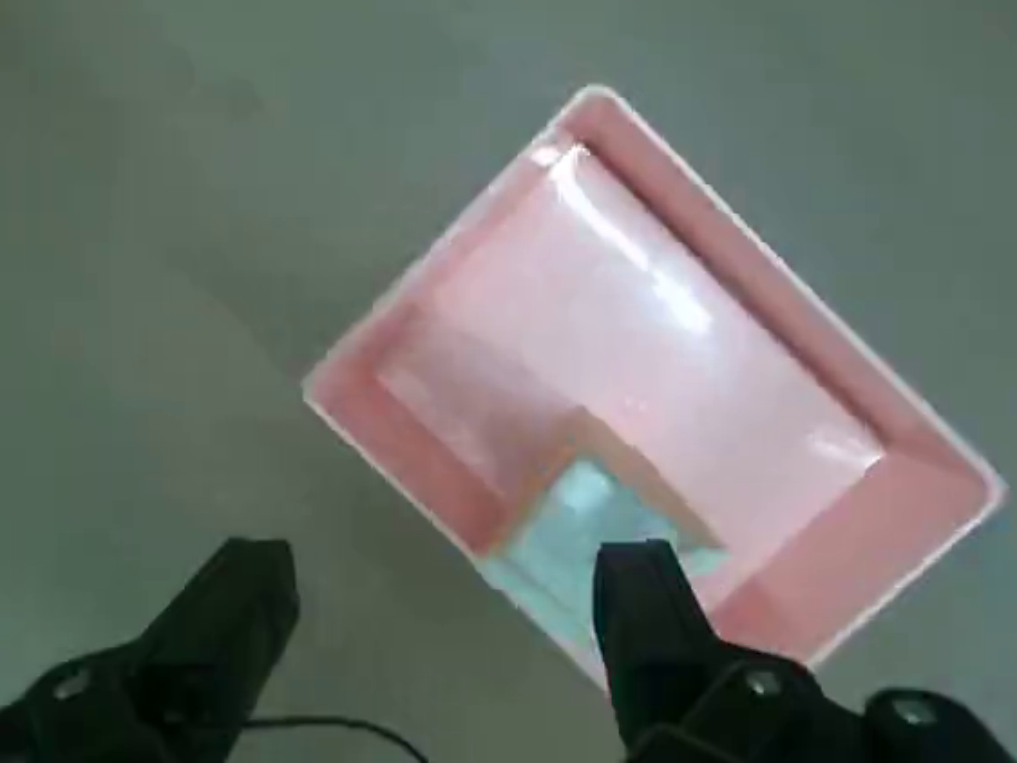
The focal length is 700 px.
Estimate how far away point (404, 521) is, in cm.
50.5
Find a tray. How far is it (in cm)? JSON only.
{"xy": [634, 320], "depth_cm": 48.0}
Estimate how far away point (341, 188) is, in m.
0.484
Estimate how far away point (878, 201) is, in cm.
46.3
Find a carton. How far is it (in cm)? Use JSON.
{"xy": [589, 521], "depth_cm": 36.5}
